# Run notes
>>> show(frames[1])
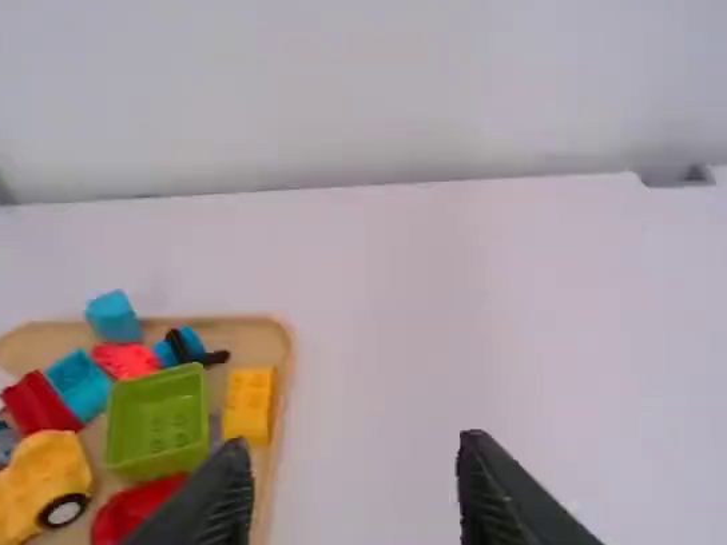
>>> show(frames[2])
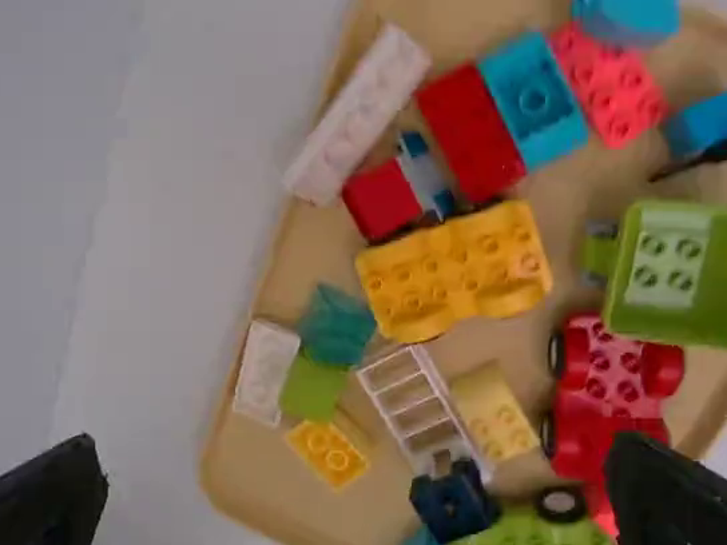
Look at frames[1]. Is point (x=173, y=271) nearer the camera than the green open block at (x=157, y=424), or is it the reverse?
the green open block at (x=157, y=424)
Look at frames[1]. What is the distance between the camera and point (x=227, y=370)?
roughly 40.1 cm
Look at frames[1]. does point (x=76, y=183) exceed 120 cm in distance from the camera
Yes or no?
no
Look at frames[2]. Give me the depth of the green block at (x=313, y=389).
roughly 31.1 cm
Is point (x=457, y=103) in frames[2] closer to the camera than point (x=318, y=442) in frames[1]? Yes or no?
yes
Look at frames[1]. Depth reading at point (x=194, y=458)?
roughly 32.3 cm
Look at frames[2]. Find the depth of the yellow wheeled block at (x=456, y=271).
roughly 27.6 cm
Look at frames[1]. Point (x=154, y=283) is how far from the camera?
roughly 48.3 cm
